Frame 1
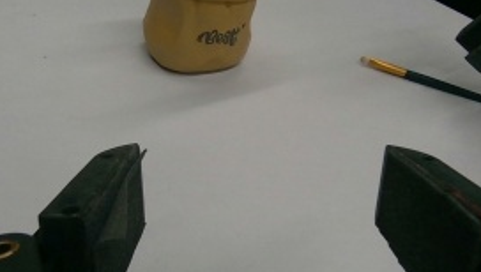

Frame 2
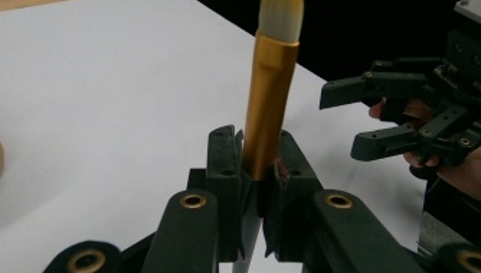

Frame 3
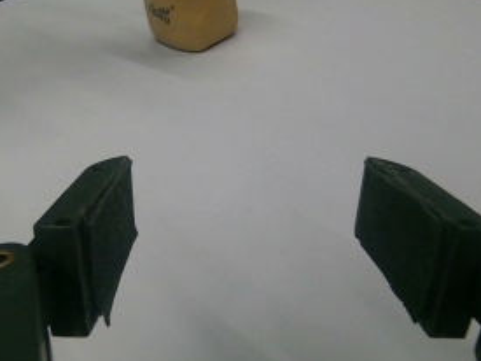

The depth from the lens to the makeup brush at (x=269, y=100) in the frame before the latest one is 8 cm.
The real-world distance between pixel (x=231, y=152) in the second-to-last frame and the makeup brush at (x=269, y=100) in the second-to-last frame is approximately 2 cm.
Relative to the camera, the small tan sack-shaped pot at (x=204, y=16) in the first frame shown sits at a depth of 27 cm.
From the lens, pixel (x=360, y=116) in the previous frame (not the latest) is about 45 cm away.
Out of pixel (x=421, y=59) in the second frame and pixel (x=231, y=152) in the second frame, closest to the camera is pixel (x=231, y=152) in the second frame.
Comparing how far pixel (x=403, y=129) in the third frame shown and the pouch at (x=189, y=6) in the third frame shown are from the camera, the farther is the pouch at (x=189, y=6) in the third frame shown.
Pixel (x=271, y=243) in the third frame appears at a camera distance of 17 cm.
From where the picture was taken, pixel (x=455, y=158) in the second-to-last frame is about 22 cm away.
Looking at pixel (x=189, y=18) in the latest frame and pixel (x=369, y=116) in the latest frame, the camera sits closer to pixel (x=369, y=116) in the latest frame.
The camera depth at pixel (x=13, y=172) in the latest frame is 23 cm.
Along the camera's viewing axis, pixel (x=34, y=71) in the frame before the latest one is 29 cm out.
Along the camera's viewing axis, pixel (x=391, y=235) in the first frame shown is 9 cm out.
